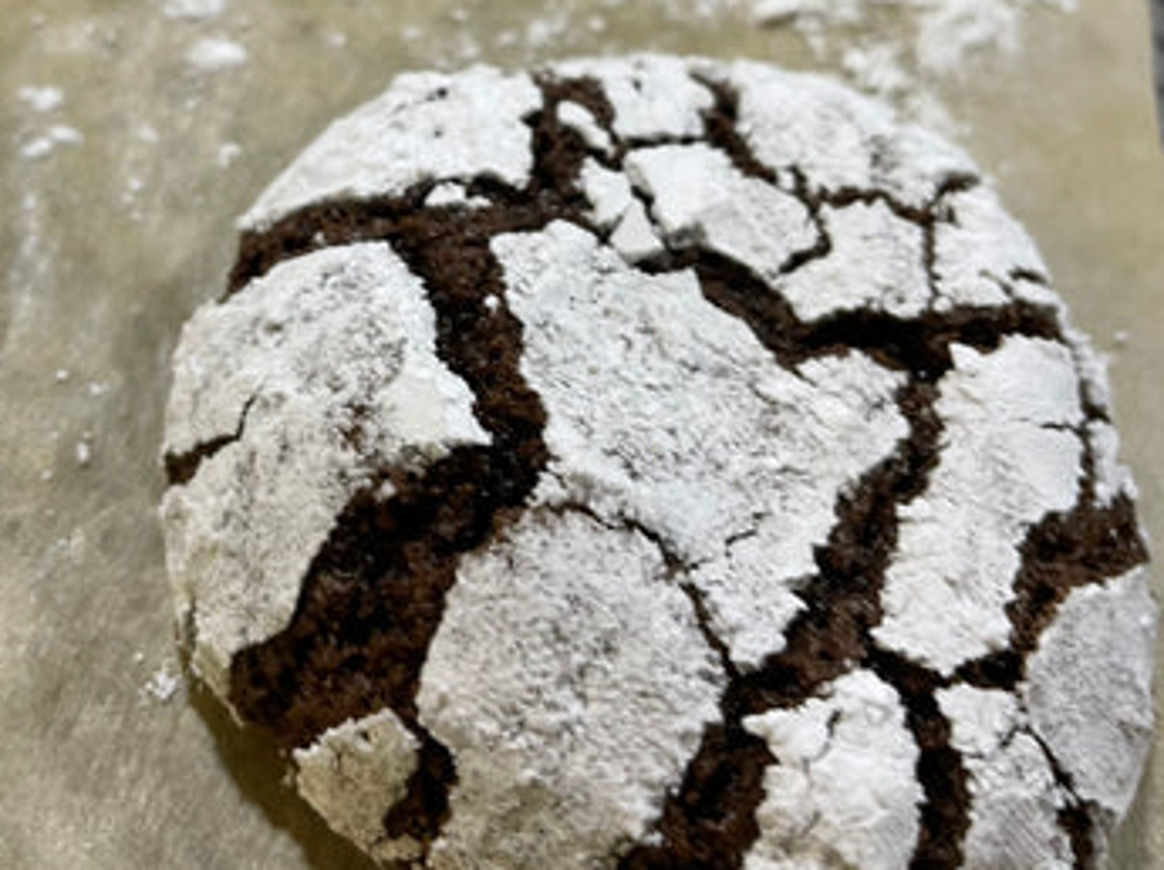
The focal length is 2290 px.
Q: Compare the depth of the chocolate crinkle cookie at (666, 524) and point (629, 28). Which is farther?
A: point (629, 28)
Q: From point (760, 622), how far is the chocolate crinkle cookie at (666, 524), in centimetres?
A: 0.8 centimeters
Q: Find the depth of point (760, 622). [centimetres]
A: 13.0 centimeters
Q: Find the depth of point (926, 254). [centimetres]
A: 14.5 centimeters
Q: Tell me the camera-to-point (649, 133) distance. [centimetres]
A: 14.9 centimeters
